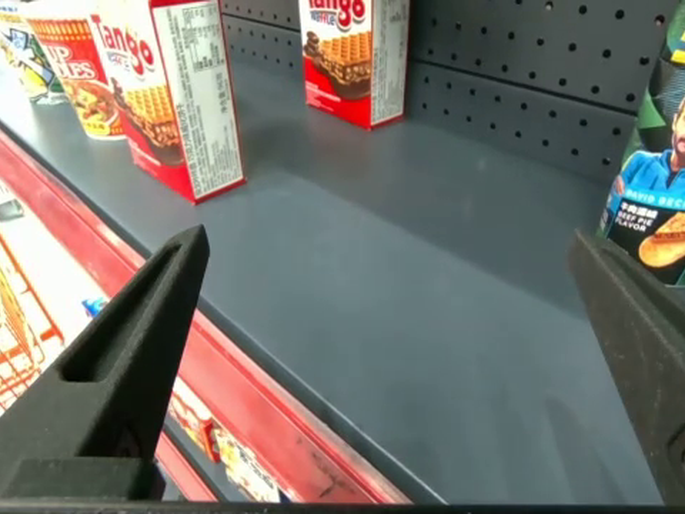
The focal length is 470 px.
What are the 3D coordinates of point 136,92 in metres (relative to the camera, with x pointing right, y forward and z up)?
(-0.116, 0.264, 0.093)

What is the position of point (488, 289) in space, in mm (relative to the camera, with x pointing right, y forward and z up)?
(70, 220, -15)

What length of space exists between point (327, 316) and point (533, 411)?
93 millimetres

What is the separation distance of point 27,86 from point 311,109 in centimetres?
25.2

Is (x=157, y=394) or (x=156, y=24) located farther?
(x=156, y=24)

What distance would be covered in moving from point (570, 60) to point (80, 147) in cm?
34.6

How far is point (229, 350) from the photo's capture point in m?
0.203

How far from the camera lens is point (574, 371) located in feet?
0.603

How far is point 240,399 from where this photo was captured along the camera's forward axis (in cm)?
20.0

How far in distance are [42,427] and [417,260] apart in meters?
0.189

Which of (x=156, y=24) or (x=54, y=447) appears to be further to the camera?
(x=156, y=24)

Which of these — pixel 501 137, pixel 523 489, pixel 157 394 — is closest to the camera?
pixel 157 394

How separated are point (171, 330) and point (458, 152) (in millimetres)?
271

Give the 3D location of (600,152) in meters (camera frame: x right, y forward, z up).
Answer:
(0.168, 0.297, 0.069)

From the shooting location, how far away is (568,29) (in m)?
0.282

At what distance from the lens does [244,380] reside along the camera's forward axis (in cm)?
19.6

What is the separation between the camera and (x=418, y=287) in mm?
223

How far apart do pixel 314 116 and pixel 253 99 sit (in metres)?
0.068

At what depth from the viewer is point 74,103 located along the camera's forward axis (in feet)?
1.144

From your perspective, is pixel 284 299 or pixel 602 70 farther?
pixel 602 70

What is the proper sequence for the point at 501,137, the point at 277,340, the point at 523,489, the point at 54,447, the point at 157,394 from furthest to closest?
the point at 501,137, the point at 277,340, the point at 523,489, the point at 157,394, the point at 54,447

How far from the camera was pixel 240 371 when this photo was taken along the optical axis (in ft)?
0.645

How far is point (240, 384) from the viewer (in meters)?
0.199
